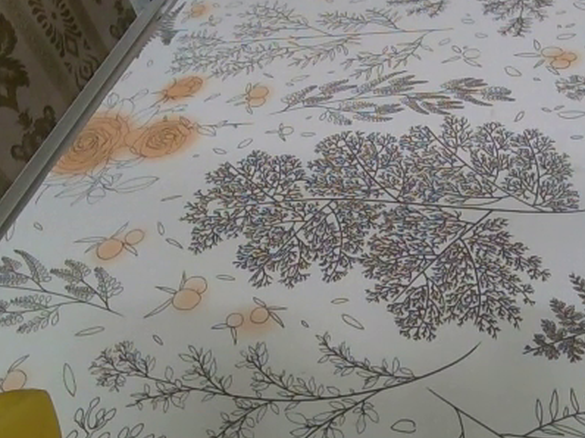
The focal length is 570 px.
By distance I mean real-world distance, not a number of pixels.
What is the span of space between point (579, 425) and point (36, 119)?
0.365 m

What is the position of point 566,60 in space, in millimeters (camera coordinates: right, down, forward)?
(126, -73, 253)

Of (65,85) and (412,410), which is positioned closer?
(412,410)

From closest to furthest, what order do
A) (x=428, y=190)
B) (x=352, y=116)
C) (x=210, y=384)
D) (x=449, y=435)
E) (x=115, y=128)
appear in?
(x=449, y=435) < (x=210, y=384) < (x=428, y=190) < (x=352, y=116) < (x=115, y=128)

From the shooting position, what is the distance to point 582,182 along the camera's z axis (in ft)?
0.681

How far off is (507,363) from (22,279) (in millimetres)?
191

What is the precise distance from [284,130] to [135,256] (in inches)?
3.46

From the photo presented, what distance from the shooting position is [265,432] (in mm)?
176

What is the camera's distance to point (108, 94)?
32.1cm

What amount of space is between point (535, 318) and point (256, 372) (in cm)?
9.2

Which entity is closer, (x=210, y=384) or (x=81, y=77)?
(x=210, y=384)

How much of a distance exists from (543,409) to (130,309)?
5.76 inches

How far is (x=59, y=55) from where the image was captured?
0.409 m

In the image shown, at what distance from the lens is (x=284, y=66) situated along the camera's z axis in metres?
0.300

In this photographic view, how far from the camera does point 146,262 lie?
23.3cm

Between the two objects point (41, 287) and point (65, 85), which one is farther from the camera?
point (65, 85)

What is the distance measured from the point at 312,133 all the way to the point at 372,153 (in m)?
0.033

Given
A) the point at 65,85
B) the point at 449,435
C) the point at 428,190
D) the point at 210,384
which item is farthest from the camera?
the point at 65,85

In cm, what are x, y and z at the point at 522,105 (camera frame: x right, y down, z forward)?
(10.0, -5.0, 24.1)

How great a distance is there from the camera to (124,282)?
0.229 m

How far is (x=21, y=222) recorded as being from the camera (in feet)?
0.876

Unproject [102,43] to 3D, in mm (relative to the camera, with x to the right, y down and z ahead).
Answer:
(-147, -136, 449)

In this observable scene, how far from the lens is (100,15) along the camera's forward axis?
1.465 feet
